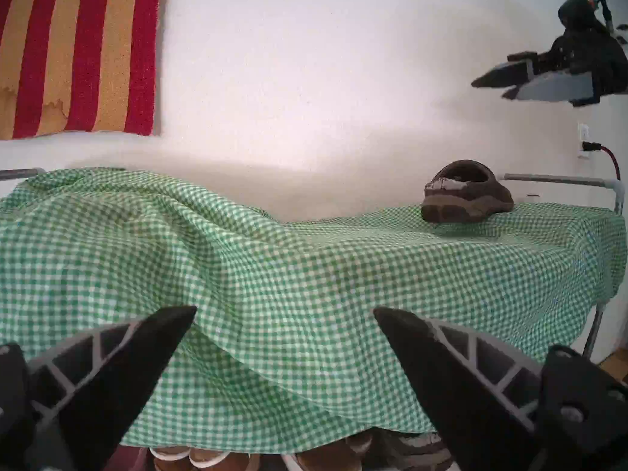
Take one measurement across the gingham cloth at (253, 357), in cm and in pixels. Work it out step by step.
True size ≈ 18.0 cm
Opposite edges: (246, 451), (265, 212)
Size in the image = √((265 - 246)² + (451 - 212)²) = 240 px
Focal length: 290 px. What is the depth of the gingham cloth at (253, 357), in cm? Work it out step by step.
Depth = focal length · true size / size in the image = 290 · 18.0 / 240 = 21.8 cm
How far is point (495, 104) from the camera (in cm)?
60.5
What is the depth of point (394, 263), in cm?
20.8
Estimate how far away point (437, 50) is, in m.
0.554
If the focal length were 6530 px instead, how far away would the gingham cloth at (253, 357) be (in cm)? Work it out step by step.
Depth = focal length · true size / size in the image = 6530 · 18.0 / 240 = 489.8 cm
